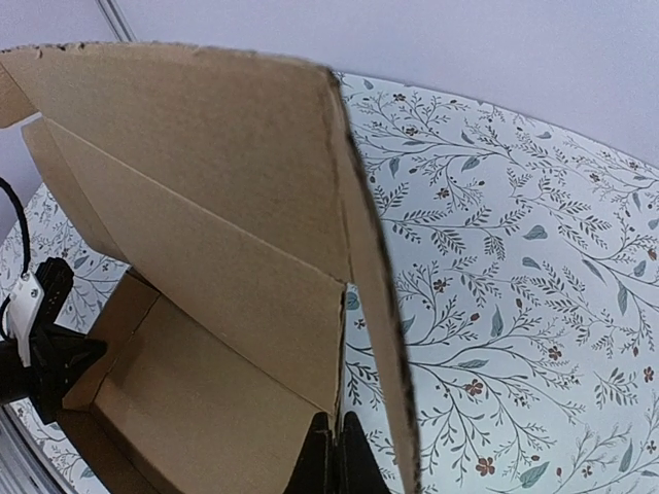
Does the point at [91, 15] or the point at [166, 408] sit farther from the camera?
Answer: point at [91, 15]
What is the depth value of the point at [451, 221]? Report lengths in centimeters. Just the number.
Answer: 37.0
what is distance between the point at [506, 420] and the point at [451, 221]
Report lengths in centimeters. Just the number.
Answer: 21.4
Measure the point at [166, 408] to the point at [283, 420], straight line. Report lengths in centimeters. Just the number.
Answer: 12.5
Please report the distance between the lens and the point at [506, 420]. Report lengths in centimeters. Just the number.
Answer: 26.5
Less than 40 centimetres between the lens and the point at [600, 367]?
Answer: Yes.
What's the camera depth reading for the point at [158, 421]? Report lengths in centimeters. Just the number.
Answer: 29.8
